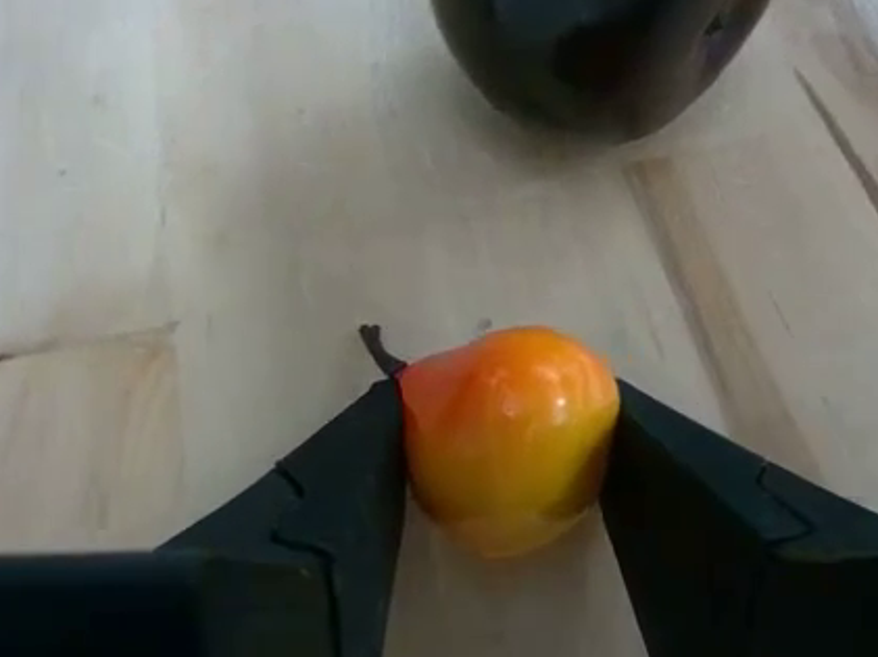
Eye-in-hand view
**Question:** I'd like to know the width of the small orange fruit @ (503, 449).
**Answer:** Approximately 27 mm.

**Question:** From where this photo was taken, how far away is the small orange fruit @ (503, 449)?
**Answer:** Approximately 81 mm.

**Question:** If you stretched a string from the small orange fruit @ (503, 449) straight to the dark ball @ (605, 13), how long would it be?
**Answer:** Approximately 63 mm.

